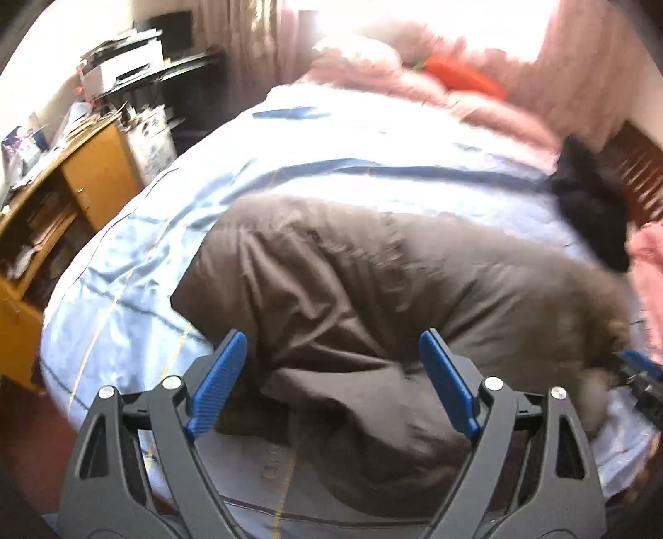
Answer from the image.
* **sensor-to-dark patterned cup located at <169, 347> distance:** Dark patterned cup not visible
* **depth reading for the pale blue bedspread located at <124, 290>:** 12.1 inches
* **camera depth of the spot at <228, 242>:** 7.7 inches
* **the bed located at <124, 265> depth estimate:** 13.2 inches
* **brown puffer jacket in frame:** YES
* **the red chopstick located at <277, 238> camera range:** Not in frame
